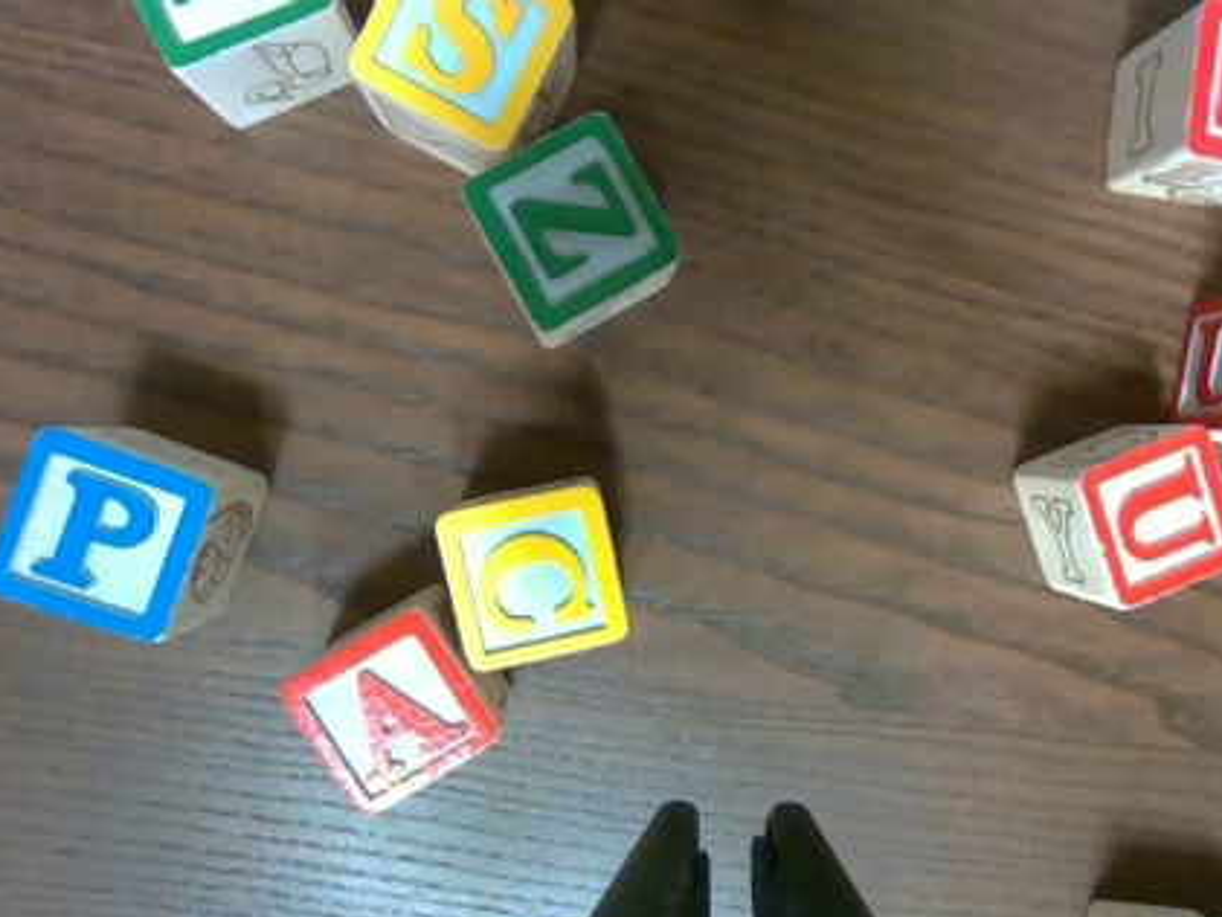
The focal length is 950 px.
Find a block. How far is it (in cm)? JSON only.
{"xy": [132, 512], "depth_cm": 15.9}
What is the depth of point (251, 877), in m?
0.197
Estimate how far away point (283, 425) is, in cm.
19.0
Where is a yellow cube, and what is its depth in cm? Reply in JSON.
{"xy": [526, 541], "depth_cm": 17.0}
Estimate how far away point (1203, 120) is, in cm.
18.3
